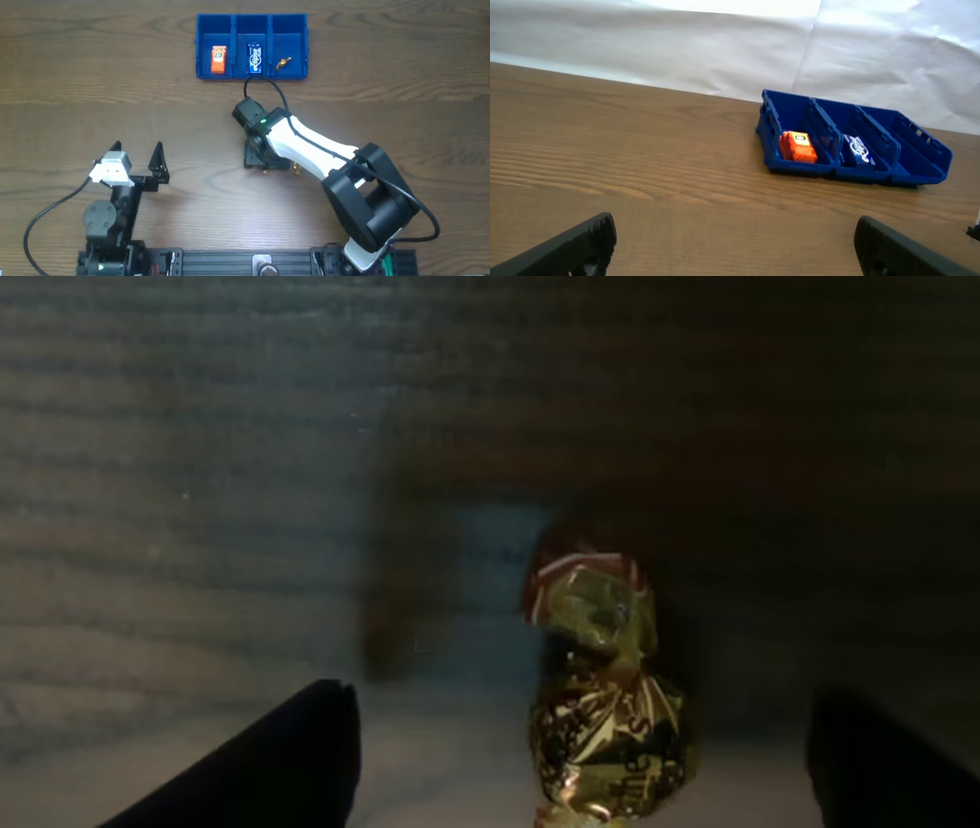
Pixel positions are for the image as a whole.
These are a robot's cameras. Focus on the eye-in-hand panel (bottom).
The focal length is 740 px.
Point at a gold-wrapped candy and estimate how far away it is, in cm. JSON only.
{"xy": [603, 703], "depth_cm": 9.2}
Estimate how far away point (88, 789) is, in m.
0.116
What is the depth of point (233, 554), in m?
0.096
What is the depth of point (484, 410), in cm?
8.6
